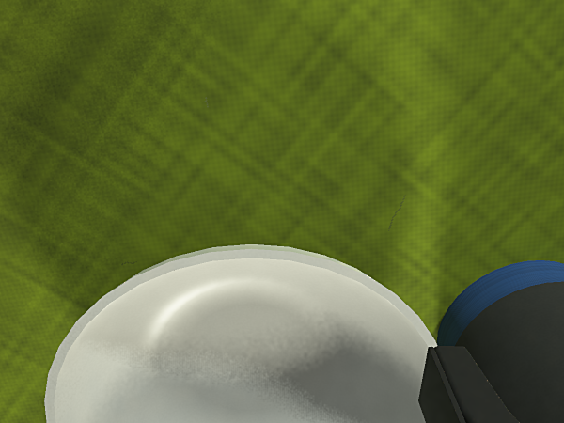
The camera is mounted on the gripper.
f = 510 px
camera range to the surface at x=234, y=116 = 6.5 inches
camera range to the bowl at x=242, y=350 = 7.9 inches
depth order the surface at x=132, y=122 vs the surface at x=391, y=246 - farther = the surface at x=391, y=246
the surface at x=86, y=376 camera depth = 7.1 inches
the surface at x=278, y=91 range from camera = 6.4 inches
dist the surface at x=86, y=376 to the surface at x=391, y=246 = 4.7 inches
